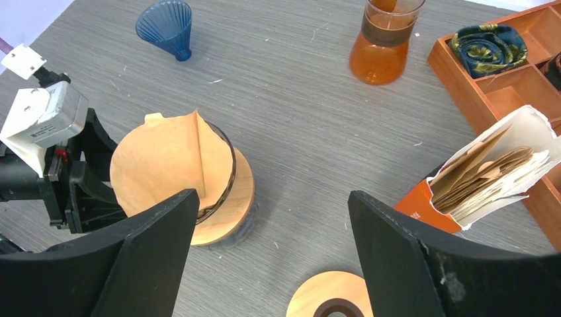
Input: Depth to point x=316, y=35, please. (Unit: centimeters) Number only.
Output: 51.3
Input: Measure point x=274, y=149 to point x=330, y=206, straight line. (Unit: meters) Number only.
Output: 0.119
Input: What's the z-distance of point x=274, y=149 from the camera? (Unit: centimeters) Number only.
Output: 43.5
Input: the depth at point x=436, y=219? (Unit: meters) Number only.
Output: 0.268
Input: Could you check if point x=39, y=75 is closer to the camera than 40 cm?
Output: yes
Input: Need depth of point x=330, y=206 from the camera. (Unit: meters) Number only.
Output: 0.392
